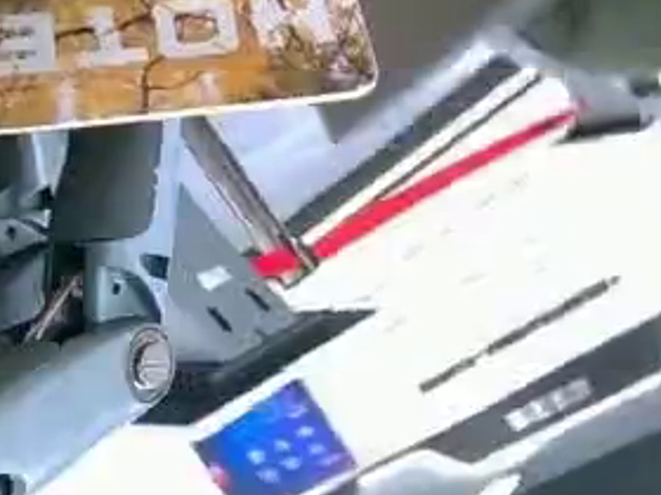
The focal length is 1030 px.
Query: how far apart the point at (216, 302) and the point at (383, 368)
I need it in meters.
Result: roughly 5.73 m
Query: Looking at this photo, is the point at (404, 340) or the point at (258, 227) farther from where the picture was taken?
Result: the point at (404, 340)
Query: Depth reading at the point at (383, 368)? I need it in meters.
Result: roughly 7.19 m
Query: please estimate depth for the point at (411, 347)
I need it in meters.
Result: roughly 7.07 m
